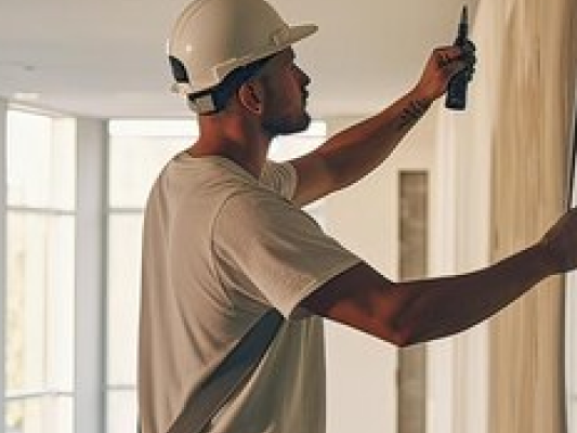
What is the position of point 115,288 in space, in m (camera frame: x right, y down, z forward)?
(-1.17, 0.49, 11.91)

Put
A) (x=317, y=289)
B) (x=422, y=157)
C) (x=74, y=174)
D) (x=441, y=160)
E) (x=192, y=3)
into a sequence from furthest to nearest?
1. (x=74, y=174)
2. (x=422, y=157)
3. (x=441, y=160)
4. (x=192, y=3)
5. (x=317, y=289)

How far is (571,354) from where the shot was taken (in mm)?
441

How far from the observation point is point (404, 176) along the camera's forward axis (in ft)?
33.7

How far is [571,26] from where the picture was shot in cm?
44

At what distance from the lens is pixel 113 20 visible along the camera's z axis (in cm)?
611

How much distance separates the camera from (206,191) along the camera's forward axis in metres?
0.97

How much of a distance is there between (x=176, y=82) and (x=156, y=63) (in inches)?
267

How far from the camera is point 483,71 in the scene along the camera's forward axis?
25.4 inches

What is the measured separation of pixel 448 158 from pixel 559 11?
934mm

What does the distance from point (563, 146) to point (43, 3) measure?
540cm

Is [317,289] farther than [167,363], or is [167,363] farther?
[167,363]

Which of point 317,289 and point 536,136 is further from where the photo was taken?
point 317,289

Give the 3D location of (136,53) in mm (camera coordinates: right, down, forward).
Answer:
(-632, -685, 7360)

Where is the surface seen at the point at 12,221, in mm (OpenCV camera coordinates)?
(-1666, 30, 10723)

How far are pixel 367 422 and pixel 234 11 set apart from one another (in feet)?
31.9

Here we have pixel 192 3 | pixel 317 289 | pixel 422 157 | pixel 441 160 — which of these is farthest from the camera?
pixel 422 157

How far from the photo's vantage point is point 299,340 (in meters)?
0.94

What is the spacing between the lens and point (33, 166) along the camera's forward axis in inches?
435

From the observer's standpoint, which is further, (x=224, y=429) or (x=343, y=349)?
(x=343, y=349)

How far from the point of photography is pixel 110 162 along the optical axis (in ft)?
39.3

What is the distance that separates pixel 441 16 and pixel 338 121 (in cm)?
108

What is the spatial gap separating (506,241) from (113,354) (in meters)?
11.4
